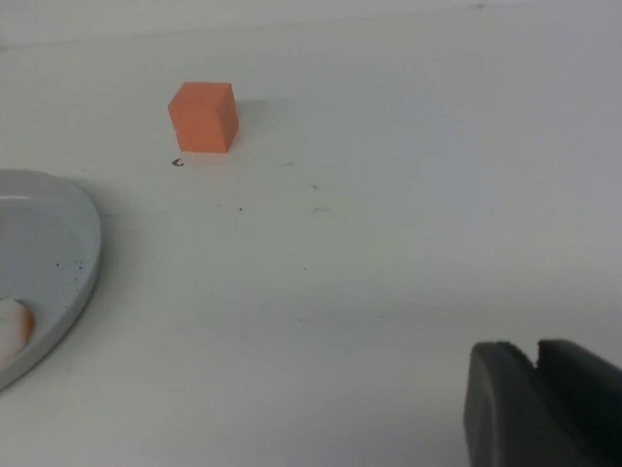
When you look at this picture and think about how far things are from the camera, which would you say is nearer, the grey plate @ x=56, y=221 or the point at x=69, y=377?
The point at x=69, y=377
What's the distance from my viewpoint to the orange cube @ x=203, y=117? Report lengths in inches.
15.3 in
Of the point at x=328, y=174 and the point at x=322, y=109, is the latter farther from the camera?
Yes
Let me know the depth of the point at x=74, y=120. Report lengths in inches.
18.0 in
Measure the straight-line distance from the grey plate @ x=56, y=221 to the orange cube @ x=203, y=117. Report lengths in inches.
4.5 in
